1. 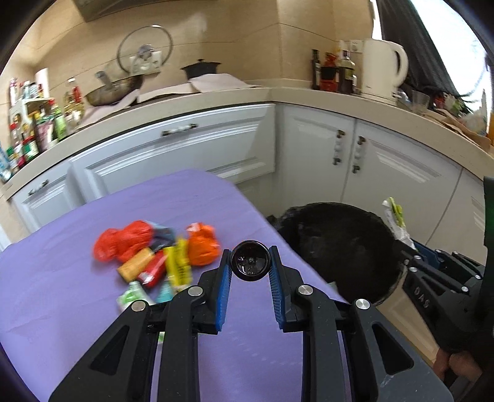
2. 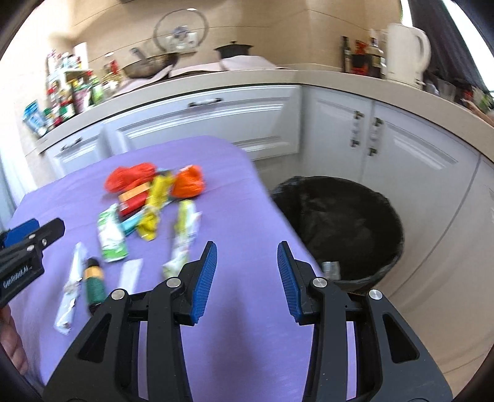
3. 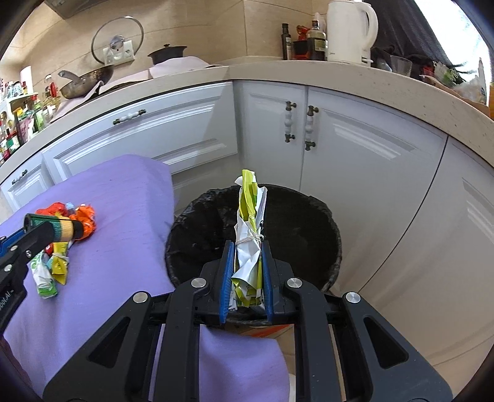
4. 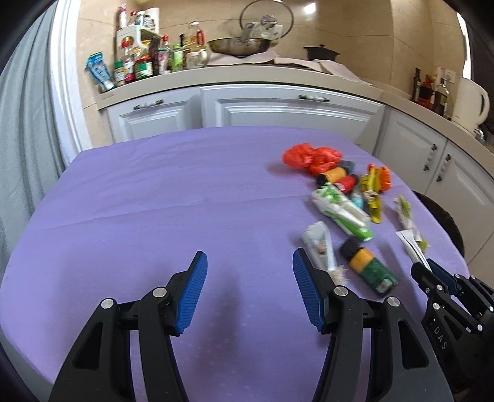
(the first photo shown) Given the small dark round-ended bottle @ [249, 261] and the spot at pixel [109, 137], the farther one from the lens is the spot at pixel [109, 137].
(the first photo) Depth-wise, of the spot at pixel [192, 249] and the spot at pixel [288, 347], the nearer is the spot at pixel [288, 347].
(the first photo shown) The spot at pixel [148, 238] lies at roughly 22 cm from the camera.
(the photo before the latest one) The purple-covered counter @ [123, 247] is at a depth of 17 cm.
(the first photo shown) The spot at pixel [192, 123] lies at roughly 55 cm from the camera.
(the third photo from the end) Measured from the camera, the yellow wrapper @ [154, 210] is 21 cm away.
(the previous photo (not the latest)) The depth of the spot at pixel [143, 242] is 18 cm.
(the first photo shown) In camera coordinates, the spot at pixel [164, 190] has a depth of 36 cm.
